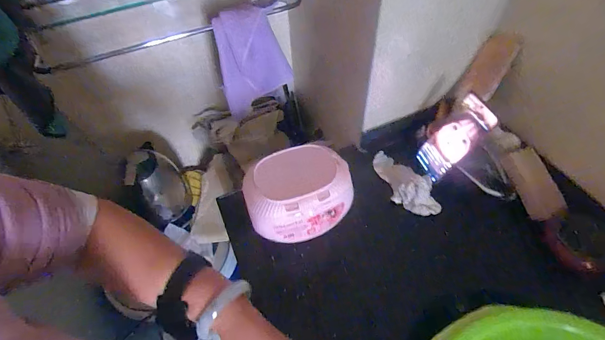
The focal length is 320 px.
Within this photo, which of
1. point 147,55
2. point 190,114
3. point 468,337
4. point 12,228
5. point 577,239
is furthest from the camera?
point 190,114

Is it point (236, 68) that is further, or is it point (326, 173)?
point (236, 68)

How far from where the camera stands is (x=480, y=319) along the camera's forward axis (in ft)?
1.47

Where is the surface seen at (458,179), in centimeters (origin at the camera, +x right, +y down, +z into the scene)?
(28.6, 1.7, 59.1)

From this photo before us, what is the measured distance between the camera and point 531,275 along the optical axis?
51.0 centimetres

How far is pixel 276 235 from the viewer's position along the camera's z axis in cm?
49.4

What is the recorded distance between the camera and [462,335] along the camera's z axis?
43.4 centimetres

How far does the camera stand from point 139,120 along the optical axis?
2.645 ft

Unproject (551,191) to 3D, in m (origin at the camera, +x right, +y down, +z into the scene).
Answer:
(0.406, 0.036, 0.526)

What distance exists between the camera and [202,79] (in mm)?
764

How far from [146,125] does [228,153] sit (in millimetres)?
222

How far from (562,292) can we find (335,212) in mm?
360

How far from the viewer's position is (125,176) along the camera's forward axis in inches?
28.76

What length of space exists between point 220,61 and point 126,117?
0.28m

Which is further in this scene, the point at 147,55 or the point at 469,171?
the point at 147,55

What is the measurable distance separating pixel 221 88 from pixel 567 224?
736mm

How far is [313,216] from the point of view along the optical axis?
48.2 cm

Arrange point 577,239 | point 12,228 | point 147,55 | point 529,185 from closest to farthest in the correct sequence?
point 12,228 → point 577,239 → point 529,185 → point 147,55

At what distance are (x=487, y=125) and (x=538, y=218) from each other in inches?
6.94

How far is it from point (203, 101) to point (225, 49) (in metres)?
0.18

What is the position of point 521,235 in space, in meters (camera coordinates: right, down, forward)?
(0.363, 0.109, 0.536)

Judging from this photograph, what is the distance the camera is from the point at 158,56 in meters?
0.70

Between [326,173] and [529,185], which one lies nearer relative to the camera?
[326,173]
